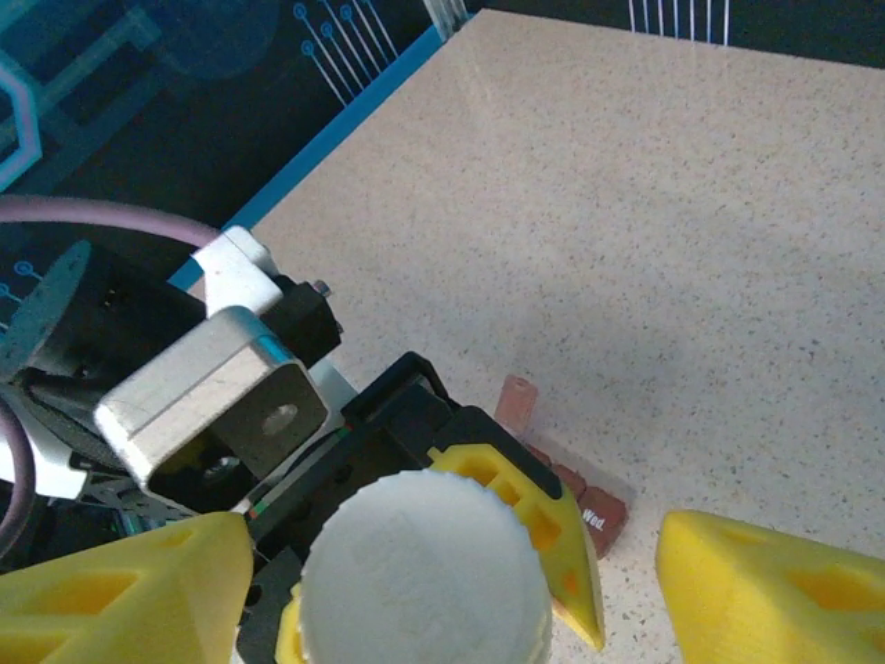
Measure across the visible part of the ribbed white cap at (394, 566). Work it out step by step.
True size ≈ 3.8 cm
Endpoints: (304, 566), (541, 566)
Apparent size = 541 - 304 = 237 px
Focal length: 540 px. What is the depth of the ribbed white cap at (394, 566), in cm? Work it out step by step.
Distance = focal length × true size / apparent size = 540 × 3.8 / 237 = 8.7 cm
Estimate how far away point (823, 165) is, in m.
0.425
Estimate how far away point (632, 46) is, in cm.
59.2
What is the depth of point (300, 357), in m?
0.144
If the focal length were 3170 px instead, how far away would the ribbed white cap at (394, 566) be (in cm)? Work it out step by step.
Distance = focal length × true size / apparent size = 3170 × 3.8 / 237 = 50.8 cm
